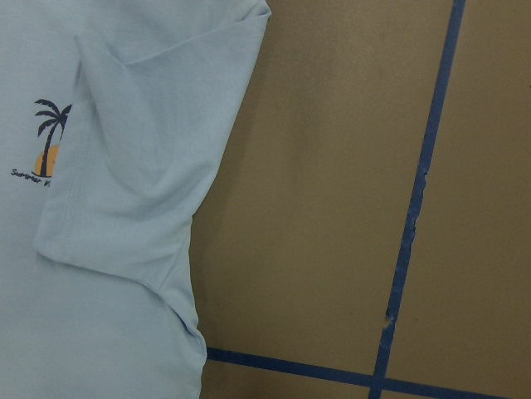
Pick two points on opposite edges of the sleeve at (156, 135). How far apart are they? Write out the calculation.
Physical span ≈ 12.2 cm
Edge pixels: (70, 112), (221, 154)
Apparent span = sqrt((221 - 70)^2 + (154 - 112)^2) = 157 px
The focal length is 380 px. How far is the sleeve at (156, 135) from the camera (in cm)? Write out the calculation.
Distance = focal length * physical span / apparent span = 380 * 12.2 / 157 = 29.5 cm
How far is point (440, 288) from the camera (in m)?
0.32
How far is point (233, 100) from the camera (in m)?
0.30
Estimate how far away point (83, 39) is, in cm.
29.2
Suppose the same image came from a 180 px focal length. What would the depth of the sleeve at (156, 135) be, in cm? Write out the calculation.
Distance = focal length * physical span / apparent span = 180 * 12.2 / 157 = 14.0 cm
